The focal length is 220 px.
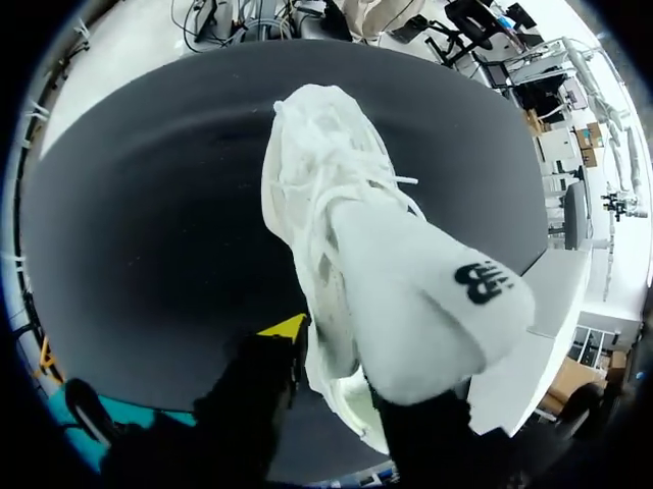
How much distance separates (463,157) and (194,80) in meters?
0.339

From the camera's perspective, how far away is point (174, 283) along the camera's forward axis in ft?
0.499

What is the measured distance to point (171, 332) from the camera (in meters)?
0.151

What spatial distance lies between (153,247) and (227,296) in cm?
8.5

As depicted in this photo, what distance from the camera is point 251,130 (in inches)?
6.48

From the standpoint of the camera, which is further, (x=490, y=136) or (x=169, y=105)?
(x=490, y=136)

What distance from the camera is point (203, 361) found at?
160 millimetres

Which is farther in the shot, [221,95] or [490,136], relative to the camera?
[490,136]

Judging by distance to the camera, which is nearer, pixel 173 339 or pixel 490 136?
pixel 173 339

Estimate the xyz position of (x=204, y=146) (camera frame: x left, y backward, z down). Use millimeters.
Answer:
(112, -154, -83)

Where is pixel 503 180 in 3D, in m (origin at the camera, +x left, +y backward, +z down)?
(-0.292, -0.267, -0.100)

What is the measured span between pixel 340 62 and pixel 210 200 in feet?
0.673

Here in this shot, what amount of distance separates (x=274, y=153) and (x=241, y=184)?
4.8 cm

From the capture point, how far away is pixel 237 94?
0.518 feet

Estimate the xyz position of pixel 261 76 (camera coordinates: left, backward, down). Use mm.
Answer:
(70, -163, -165)

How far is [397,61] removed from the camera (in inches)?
8.11

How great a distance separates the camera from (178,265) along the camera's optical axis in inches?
6.00

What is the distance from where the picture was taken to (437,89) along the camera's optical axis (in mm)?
224

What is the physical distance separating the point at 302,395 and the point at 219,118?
0.293m

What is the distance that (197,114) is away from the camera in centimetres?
14.9

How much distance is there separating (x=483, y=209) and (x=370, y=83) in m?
0.224
